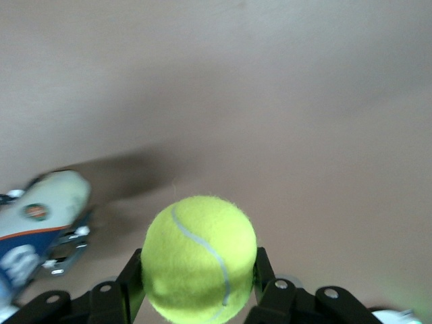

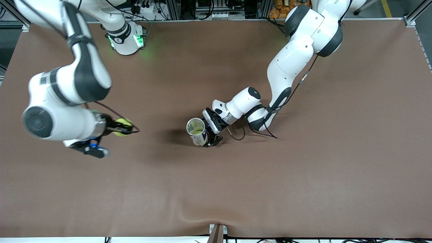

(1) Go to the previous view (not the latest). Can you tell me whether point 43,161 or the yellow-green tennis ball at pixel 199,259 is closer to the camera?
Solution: the yellow-green tennis ball at pixel 199,259
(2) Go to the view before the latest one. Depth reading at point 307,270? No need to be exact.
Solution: 53 centimetres
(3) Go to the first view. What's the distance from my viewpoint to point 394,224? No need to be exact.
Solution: 49 centimetres
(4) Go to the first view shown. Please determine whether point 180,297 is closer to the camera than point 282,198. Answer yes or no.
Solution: yes
